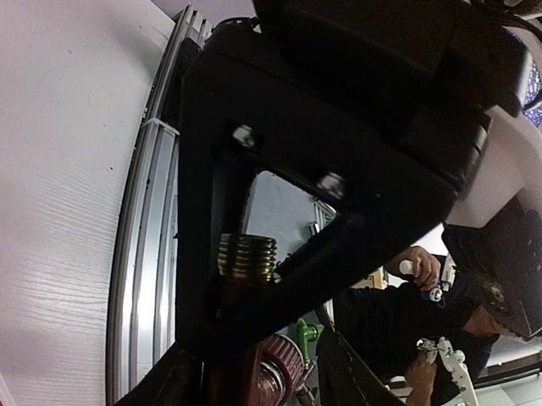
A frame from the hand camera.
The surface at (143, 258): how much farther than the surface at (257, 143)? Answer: 22.6 centimeters
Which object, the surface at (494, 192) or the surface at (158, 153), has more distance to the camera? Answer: the surface at (158, 153)
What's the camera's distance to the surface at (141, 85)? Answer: 35.9 centimeters
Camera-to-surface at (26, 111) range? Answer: 21.0 centimeters
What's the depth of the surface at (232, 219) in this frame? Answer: 10.1 centimeters
